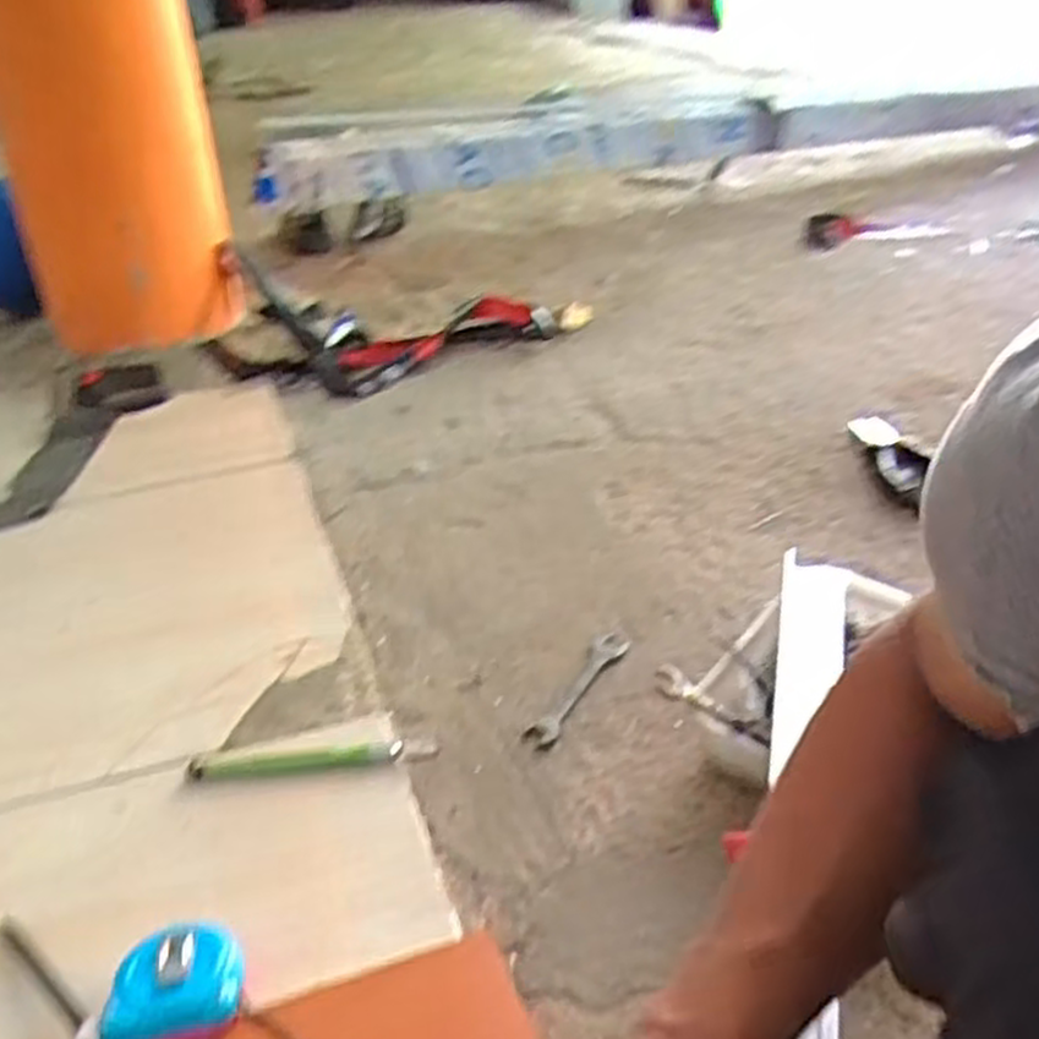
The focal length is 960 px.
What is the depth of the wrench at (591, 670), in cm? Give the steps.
Edges: (619, 635), (532, 745)
Physical span across the view ≈ 10.9 cm
Apparent span = √((619 - 532)² + (745 - 635)²) = 140 px
Distance from the camera = focal length × physical span / apparent span = 960 × 10.9 / 140 = 74.7 cm
